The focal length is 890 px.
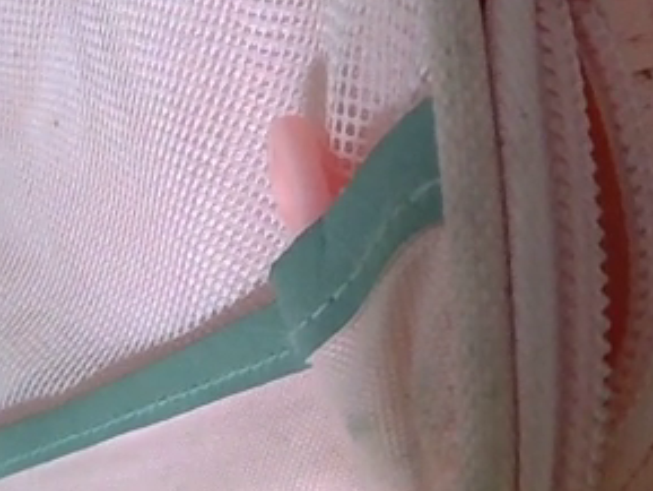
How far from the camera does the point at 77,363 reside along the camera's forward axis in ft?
0.527

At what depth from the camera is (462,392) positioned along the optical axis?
6.5cm

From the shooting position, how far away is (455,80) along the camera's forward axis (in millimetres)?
65

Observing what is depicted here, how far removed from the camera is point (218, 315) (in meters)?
0.123

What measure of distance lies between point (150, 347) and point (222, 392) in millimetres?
21

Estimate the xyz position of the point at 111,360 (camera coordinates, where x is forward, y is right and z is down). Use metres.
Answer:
(0.150, -0.035, 0.019)

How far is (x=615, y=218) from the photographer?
7.1 centimetres

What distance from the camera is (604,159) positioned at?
7.0 cm

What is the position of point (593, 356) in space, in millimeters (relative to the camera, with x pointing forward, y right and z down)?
(68, 21, 9)

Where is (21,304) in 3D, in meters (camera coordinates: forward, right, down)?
(0.178, -0.058, 0.011)

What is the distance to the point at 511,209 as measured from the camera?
0.213ft

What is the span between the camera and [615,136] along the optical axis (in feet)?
0.229

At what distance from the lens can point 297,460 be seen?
0.110m
